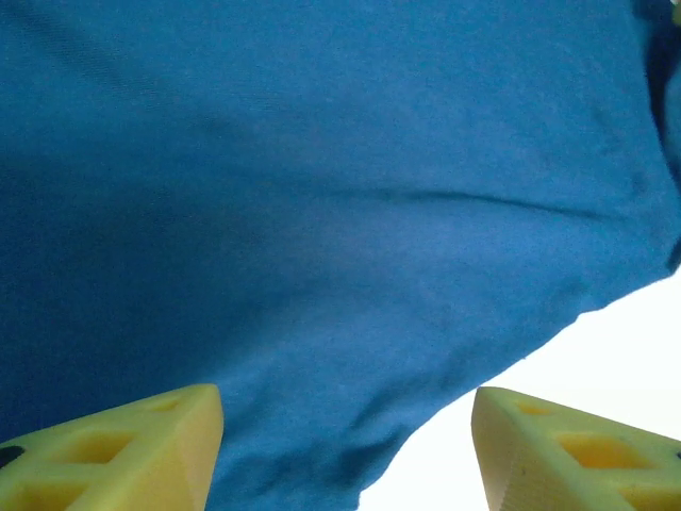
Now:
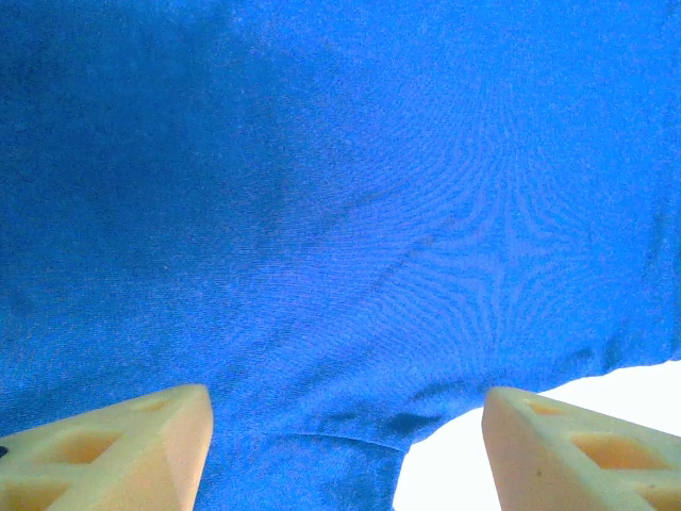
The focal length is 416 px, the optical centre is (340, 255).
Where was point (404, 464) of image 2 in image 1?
out of view
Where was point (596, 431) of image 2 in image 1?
on the gripper
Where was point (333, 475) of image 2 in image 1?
out of view
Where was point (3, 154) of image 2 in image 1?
out of view
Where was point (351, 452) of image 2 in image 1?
out of view
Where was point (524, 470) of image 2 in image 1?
on the gripper
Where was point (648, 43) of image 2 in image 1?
out of view
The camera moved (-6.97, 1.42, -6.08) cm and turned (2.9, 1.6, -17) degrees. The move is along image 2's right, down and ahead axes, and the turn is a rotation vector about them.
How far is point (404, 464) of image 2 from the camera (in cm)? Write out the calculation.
Match in image 1: out of view, so can't triangulate
Depth by eye ≈ 21.1 cm
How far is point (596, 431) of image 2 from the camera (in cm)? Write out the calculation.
Match in image 1: it moves with the camera, so can't triangulate
Depth by eye ≈ 6.9 cm
